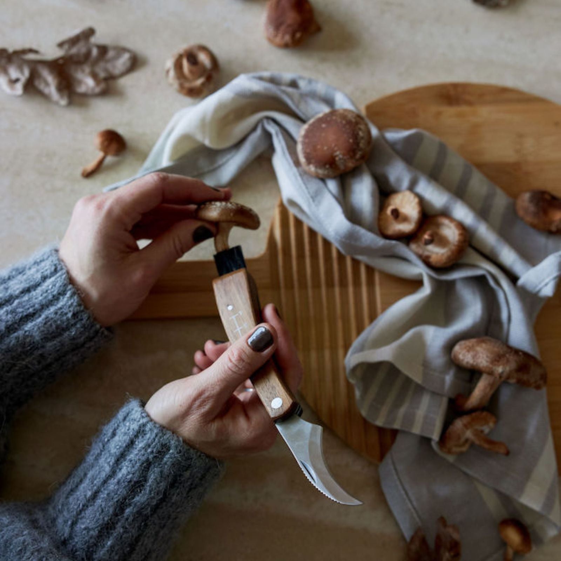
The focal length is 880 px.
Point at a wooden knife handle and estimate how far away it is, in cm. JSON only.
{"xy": [240, 325], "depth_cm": 58.8}
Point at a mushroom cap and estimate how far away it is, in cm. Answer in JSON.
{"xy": [500, 362], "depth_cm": 65.6}
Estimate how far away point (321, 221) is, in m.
0.688
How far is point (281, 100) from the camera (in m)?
0.716
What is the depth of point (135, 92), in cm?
74.6
